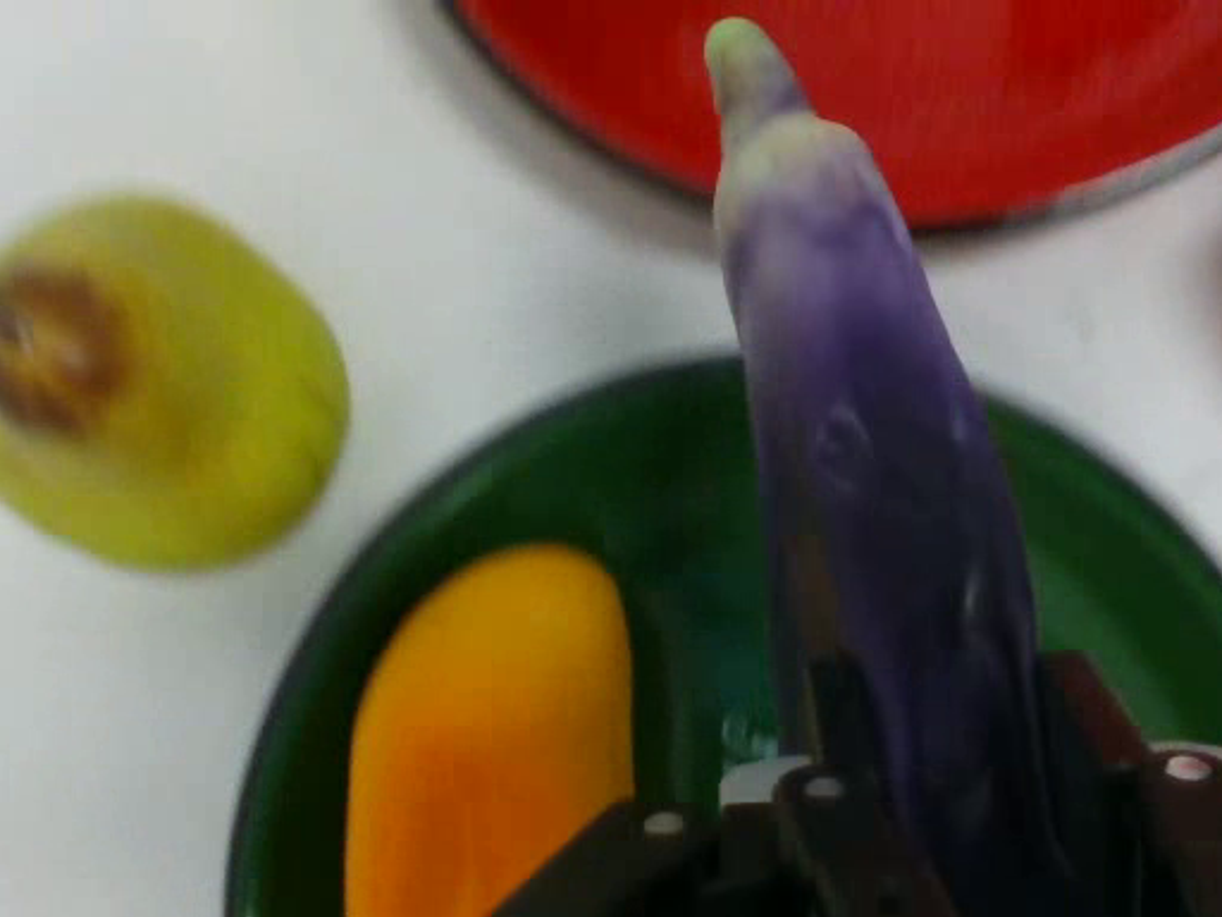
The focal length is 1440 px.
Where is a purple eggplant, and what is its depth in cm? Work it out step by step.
Position in the image: (898, 567)
Edges: (765, 516), (1001, 469)
Apparent size = √((1001 - 765)² + (516 - 469)²) = 241 px
Real size ≈ 3.3 cm
Depth = focal length · real size / apparent size = 1440 · 3.3 / 241 = 19.7 cm
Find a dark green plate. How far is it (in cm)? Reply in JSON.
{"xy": [633, 471], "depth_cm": 31.1}
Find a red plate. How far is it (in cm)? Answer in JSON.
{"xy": [998, 108], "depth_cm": 32.0}
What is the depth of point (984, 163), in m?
0.31
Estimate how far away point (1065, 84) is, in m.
0.32
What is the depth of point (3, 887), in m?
0.34
